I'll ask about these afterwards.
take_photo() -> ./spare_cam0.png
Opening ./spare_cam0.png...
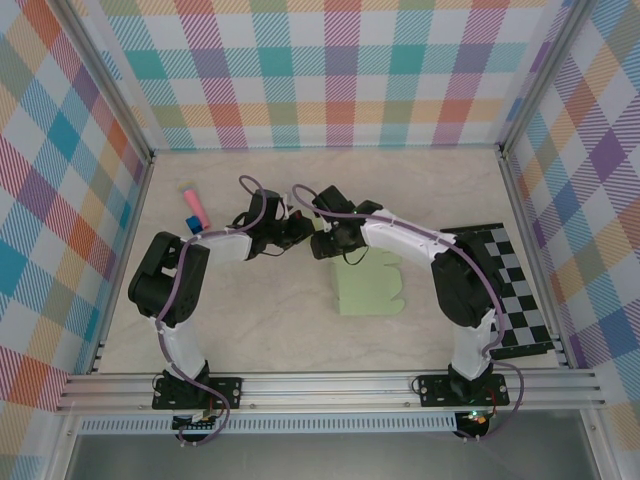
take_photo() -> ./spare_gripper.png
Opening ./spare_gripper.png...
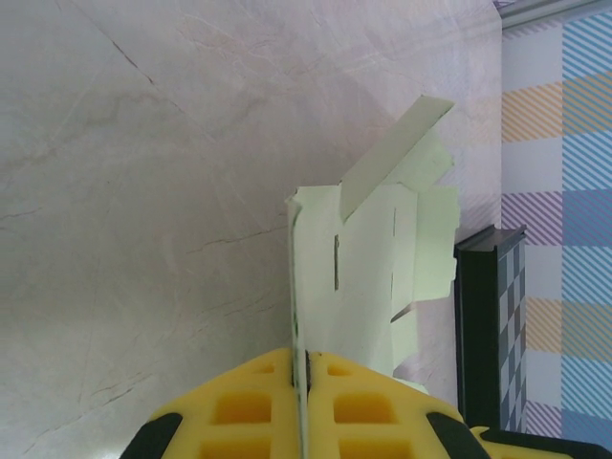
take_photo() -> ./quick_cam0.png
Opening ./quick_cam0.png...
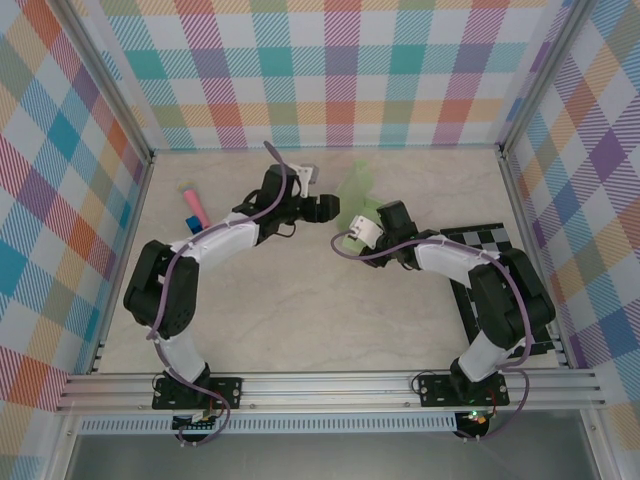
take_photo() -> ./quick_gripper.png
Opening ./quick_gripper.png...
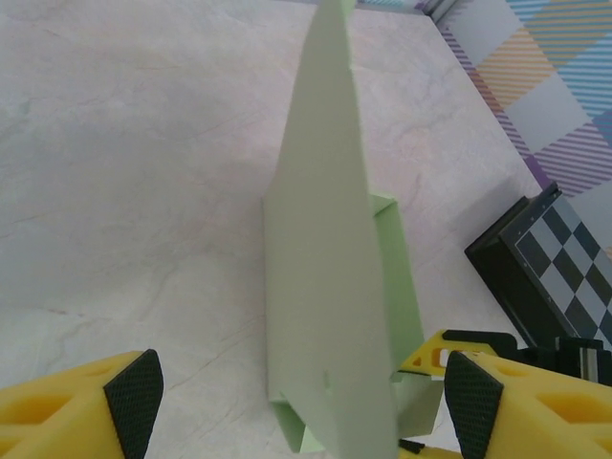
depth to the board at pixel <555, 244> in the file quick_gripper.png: 0.406m
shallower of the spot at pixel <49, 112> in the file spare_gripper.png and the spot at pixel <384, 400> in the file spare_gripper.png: the spot at pixel <384, 400> in the file spare_gripper.png
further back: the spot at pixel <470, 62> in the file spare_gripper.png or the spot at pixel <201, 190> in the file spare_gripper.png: the spot at pixel <470, 62> in the file spare_gripper.png
